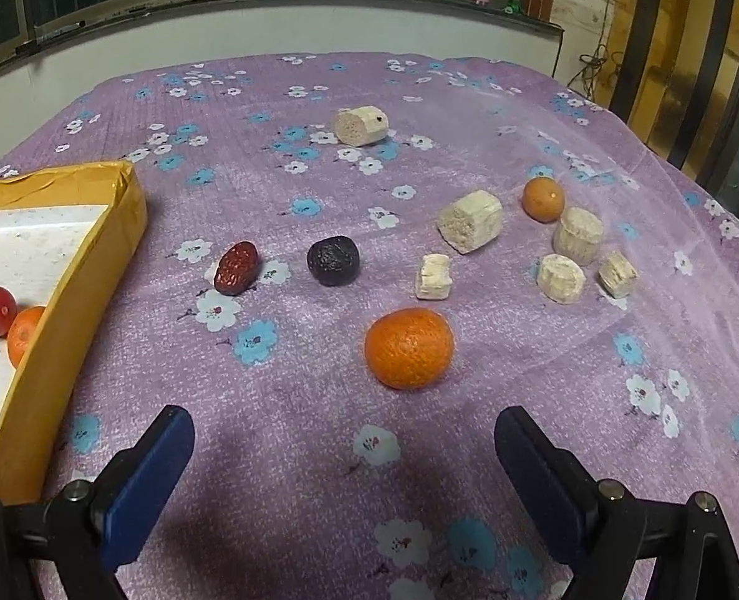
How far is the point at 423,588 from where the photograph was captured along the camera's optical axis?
9.9 cm

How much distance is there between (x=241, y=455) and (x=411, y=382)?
6.8 cm

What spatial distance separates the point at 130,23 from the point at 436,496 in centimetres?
140.3

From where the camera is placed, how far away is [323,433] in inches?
5.36

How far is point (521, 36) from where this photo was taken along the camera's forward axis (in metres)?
1.009

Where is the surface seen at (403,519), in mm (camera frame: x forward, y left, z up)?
(116, -13, -75)

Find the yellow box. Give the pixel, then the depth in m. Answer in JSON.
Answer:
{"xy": [99, 245], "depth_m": 0.148}

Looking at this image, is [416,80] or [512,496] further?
[416,80]

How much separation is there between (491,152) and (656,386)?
0.753 ft

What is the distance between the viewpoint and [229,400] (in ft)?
0.465

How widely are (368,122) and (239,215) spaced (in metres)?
0.127

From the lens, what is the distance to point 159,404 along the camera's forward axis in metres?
0.135

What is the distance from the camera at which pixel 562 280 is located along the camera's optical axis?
0.189 meters

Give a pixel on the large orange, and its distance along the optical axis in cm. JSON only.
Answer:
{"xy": [410, 346], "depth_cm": 13.7}

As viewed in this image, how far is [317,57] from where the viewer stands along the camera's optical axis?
1.657 feet

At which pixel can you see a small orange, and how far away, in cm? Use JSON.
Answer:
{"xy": [23, 333], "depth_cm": 11.5}

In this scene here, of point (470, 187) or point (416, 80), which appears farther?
point (416, 80)

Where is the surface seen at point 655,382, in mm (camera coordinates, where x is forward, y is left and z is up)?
(162, -155, -44)

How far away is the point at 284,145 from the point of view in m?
0.290
